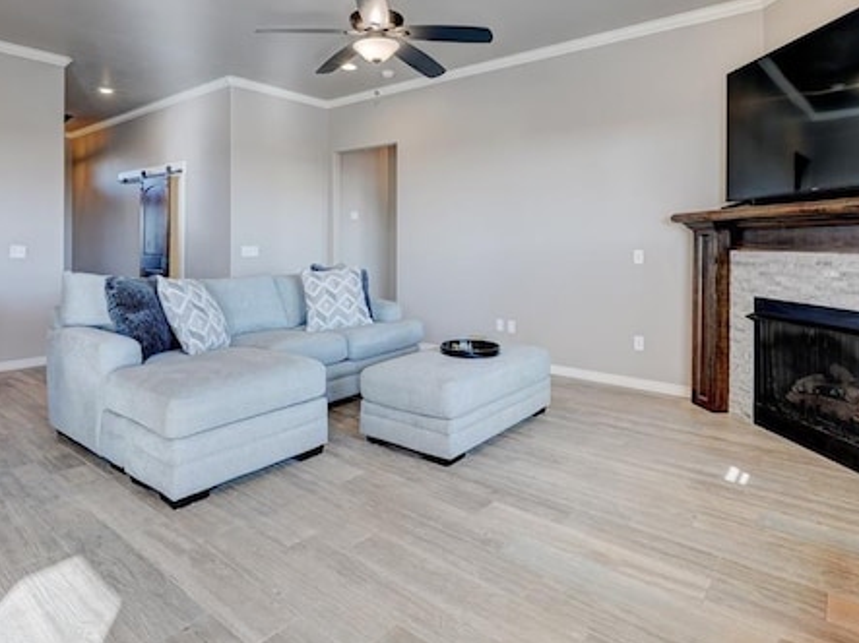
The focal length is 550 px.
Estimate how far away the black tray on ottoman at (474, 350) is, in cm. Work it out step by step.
Opposite edges: (439, 348), (500, 348)
Actual size ≈ 37.3 cm
Size in pixels = 500 − 439 = 61 px
Depth = focal length × actual size / size in pixels = 550 × 37.3 / 61 = 336.3 cm
